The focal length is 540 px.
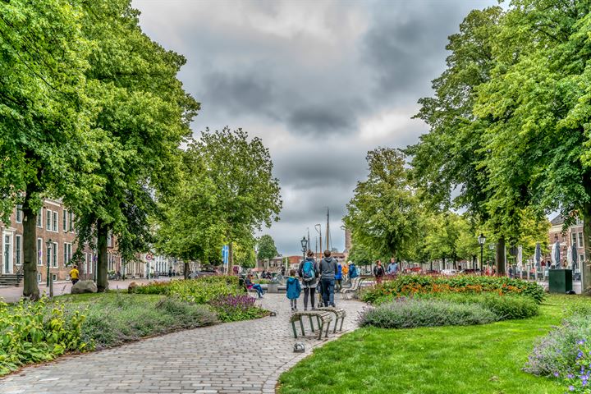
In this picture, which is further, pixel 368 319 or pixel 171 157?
pixel 171 157

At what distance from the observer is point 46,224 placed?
55062 millimetres

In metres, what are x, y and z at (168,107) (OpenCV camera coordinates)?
(-5.89, -4.18, 24.92)

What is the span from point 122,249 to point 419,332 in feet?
71.3

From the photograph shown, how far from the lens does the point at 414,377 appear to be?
305 inches

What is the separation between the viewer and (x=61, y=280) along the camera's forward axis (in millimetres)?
57969

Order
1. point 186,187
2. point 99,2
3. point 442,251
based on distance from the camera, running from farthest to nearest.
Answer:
point 442,251 → point 186,187 → point 99,2

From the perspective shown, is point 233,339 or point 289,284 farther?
point 289,284

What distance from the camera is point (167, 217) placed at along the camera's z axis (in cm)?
3084

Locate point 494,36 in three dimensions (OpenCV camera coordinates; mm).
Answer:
(10376, -8365, 27953)

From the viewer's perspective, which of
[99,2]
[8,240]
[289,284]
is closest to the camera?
[289,284]

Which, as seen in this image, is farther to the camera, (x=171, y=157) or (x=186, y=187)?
(x=186, y=187)

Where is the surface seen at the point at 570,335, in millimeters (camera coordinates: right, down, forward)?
(3900, 1959, 7594)

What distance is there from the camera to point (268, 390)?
24.5 ft

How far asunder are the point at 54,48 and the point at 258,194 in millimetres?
29063

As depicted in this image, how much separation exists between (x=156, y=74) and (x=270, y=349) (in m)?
20.8

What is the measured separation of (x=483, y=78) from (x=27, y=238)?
25.2m

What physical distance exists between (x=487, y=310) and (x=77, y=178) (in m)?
13.0

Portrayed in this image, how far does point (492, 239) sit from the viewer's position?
3036 cm

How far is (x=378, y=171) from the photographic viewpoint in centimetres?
5019

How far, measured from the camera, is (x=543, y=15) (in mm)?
24188

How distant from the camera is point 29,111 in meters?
14.0

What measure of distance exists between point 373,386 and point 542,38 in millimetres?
23104
